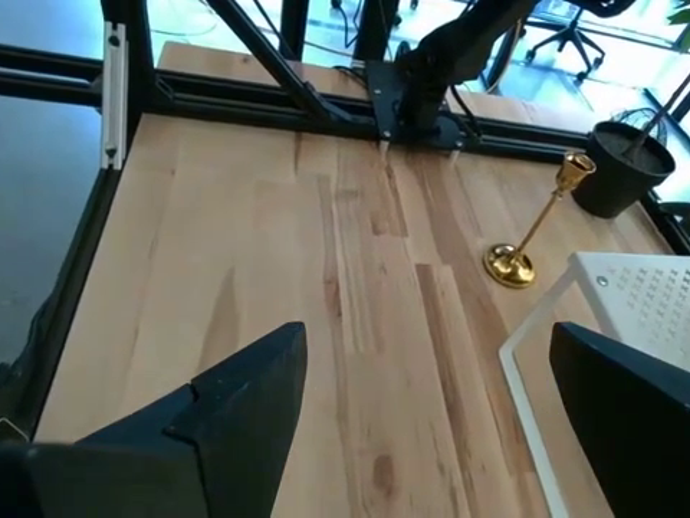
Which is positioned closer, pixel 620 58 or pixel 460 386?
pixel 460 386

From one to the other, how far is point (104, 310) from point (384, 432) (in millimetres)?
263

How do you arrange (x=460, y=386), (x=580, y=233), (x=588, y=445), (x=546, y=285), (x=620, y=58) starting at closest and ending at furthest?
(x=588, y=445)
(x=460, y=386)
(x=546, y=285)
(x=580, y=233)
(x=620, y=58)

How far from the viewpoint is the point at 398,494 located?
0.362 m

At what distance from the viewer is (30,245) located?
454 millimetres

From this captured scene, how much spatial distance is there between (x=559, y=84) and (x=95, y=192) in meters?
3.169

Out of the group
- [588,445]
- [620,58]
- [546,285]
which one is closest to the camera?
[588,445]

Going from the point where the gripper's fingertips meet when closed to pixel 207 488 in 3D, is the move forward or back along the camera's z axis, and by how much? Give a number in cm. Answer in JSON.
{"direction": "back", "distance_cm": 4.4}

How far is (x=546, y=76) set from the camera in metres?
2.996

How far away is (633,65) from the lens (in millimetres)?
3323

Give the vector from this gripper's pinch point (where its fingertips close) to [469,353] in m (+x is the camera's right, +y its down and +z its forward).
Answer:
(0.103, 0.076, 0.350)

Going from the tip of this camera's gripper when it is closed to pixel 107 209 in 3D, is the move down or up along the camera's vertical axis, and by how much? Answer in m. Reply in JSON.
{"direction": "up", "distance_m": 0.068}

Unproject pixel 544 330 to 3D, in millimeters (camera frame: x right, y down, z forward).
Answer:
(219, 78, 492)

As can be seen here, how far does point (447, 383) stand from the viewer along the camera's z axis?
0.431 m

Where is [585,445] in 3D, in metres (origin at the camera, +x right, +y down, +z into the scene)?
(0.048, 0.037, 0.088)

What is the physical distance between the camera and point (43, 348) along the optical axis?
391 mm

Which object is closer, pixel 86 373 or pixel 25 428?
pixel 25 428

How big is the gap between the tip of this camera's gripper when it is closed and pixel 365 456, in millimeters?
305

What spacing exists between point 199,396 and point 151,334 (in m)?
0.376

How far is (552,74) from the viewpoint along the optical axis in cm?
302.9

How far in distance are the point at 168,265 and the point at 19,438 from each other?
0.183m

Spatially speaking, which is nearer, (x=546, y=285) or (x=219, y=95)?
(x=546, y=285)

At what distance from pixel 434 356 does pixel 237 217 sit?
0.256 metres

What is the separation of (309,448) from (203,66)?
0.554 m

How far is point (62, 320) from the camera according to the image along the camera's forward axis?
410 millimetres

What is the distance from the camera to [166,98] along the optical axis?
599 millimetres

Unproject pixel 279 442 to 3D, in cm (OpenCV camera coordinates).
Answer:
(-1.2, 3.5, 8.9)
